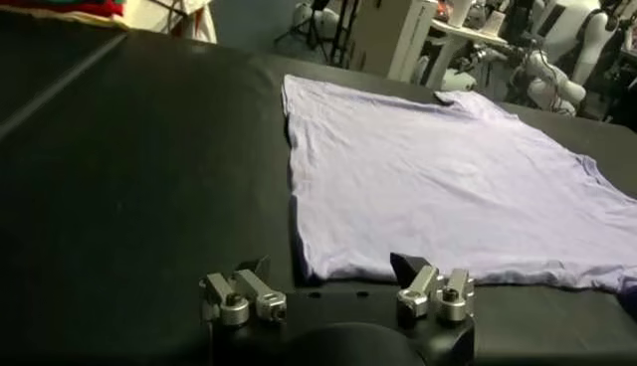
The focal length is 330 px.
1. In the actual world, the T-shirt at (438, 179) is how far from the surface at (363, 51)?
148.0 cm.
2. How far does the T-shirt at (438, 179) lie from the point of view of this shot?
43.8 cm.
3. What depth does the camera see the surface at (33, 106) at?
36.3 cm.
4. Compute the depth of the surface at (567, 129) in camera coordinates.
71.5 cm.
